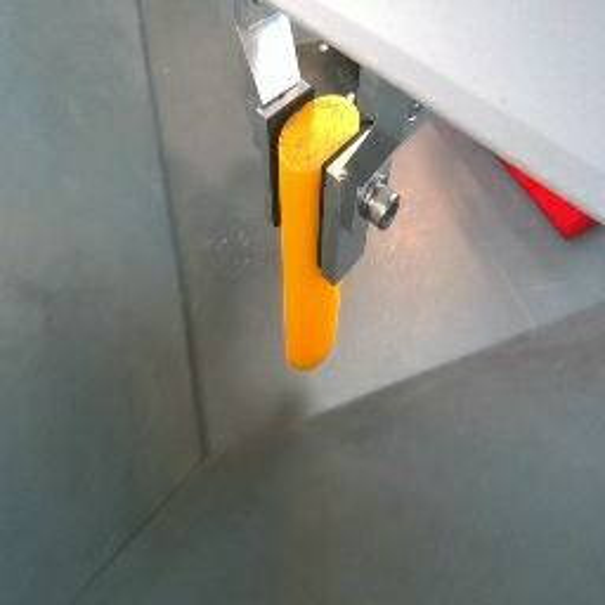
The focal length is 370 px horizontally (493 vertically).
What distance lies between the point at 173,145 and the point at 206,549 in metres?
0.290

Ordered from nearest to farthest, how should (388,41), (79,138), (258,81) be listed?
(388,41)
(258,81)
(79,138)

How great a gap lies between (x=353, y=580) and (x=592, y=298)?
28.5 cm

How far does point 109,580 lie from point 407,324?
216 millimetres

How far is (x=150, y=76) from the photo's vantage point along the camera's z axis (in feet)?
1.303

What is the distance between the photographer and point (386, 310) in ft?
0.921

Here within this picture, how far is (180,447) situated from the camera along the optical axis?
21.2 cm

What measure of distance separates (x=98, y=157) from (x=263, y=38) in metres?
0.203

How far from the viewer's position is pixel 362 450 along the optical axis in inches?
7.37

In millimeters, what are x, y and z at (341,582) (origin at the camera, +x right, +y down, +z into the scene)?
(15, 69, 121)

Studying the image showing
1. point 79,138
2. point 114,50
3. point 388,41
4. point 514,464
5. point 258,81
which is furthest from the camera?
point 114,50

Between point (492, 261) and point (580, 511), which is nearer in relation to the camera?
point (580, 511)

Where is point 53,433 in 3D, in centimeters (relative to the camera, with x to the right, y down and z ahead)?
(-11.1, 4.5, 16.7)

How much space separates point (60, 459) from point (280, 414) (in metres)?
0.124

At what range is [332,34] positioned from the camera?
7.8 cm

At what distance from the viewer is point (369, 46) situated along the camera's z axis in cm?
7.3

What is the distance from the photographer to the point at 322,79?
0.397 m

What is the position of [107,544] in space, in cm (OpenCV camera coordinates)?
(-8.4, 8.1, 16.3)

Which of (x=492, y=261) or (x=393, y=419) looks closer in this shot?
(x=393, y=419)

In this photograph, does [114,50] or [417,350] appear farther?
[114,50]

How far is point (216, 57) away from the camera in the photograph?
0.421 meters

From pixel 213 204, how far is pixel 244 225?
1.33 inches

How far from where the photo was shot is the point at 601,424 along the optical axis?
157 mm
